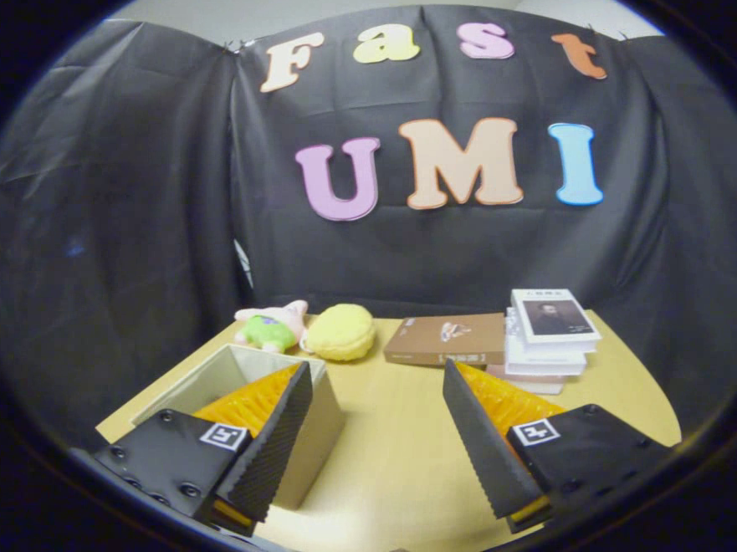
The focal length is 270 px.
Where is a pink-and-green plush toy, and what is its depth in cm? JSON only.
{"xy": [273, 329], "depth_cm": 60.7}
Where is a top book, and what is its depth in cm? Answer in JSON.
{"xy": [555, 323], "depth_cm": 48.5}
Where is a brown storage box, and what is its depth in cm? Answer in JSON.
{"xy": [187, 387], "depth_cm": 29.3}
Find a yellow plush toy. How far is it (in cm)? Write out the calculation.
Location: (340, 335)
Edge pixels: (308, 327), (374, 336)
Apparent size = sqrt((374 - 308)^2 + (336 - 327)^2) = 67 px
Actual size ≈ 15.4 cm
Distance = focal length * actual size / apparent size = 270 * 15.4 / 67 = 62.1 cm
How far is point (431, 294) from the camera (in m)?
0.960
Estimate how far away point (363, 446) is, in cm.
36.3
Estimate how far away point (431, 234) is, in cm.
89.4
